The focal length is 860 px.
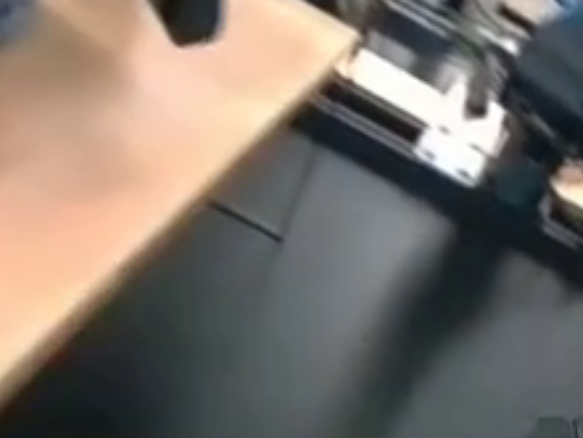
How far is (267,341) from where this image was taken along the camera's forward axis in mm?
483

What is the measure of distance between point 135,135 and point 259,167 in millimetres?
278

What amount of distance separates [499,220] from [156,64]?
36.0cm

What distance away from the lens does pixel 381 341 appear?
0.515 meters

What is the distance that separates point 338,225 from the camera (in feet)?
1.948

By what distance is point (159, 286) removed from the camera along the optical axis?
49.4cm

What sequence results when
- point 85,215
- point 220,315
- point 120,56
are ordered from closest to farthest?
point 85,215
point 120,56
point 220,315

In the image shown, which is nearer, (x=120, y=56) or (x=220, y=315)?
(x=120, y=56)

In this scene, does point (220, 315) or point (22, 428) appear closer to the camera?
point (22, 428)

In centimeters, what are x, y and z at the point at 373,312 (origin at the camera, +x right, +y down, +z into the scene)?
(5.1, 5.8, 53.3)

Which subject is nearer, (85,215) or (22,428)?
(85,215)

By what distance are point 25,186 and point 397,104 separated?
19.61 inches

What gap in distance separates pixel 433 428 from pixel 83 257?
256 millimetres

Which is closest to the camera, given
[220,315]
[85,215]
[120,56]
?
[85,215]

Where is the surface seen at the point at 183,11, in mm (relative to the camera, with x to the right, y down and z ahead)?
(-35, -71, 322)

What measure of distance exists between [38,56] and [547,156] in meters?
0.402

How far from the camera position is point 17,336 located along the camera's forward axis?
24.9cm

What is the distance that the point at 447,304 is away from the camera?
56.4 centimetres

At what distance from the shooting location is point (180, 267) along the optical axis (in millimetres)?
512

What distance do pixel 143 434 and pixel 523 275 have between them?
1.061ft

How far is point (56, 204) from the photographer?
0.296m

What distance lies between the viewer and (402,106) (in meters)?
0.752

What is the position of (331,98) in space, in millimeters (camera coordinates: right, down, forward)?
(34, -95, 707)
